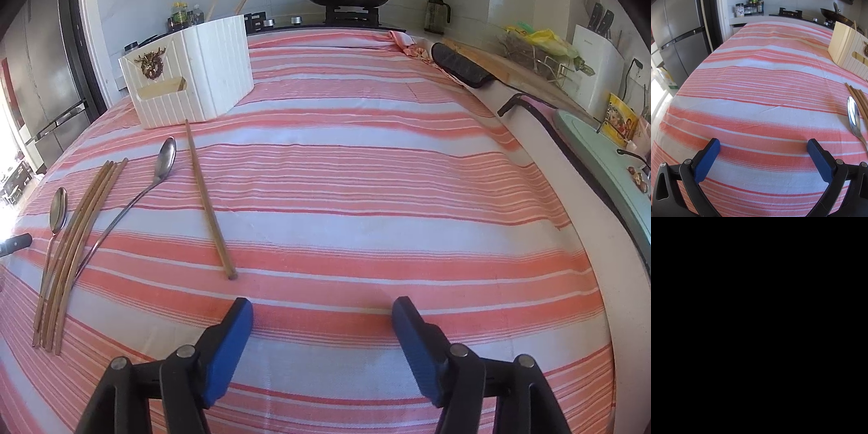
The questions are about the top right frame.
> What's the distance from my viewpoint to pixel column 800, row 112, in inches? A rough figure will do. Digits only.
5
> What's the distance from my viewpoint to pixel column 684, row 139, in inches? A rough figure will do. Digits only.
4
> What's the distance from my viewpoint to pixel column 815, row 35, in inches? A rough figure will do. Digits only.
14
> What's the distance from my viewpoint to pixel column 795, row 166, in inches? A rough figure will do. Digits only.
4
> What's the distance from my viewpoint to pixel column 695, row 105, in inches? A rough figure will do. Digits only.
6
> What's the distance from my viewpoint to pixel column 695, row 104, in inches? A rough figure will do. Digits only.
6
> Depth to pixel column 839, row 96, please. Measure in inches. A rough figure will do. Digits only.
6
